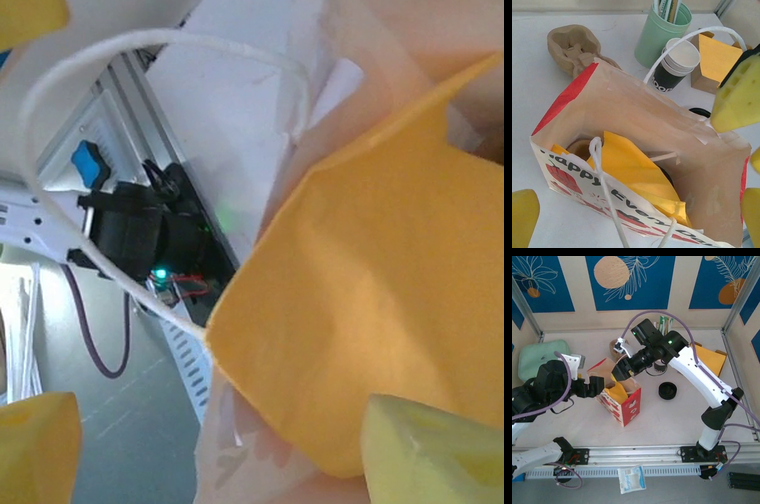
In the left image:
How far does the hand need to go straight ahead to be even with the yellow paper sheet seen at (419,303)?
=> 10.5 cm along the approach axis.
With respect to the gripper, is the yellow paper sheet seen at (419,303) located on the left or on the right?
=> Should be right.
